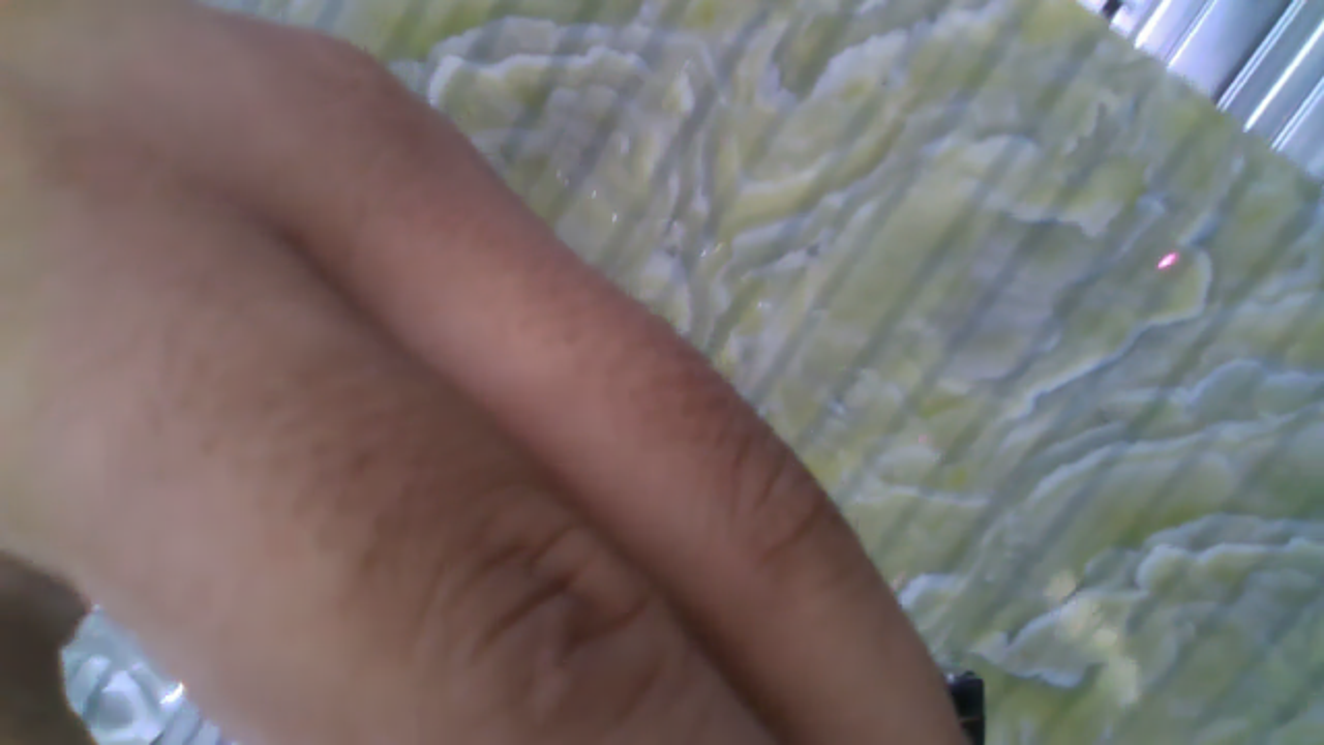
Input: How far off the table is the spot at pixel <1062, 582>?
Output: Relative to the table, the height of the spot at pixel <1062, 582> is 0.0 cm.
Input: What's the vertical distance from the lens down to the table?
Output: The camera is 54.0 cm above the table.
